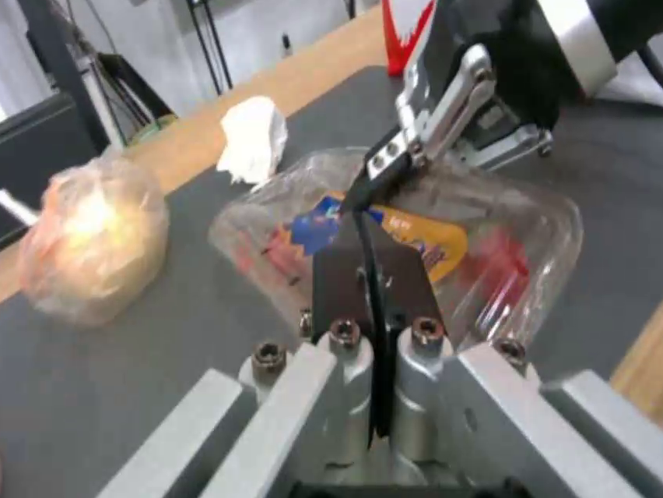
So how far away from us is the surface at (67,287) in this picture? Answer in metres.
It's about 0.254 metres away.
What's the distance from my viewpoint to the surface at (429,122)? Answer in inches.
6.9 inches or so.
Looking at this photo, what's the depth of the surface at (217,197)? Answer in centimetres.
36.8 centimetres or so.
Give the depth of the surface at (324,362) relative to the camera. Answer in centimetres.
Around 8.3 centimetres.
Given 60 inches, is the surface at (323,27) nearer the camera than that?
no
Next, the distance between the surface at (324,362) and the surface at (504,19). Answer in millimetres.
They're about 134 millimetres apart.
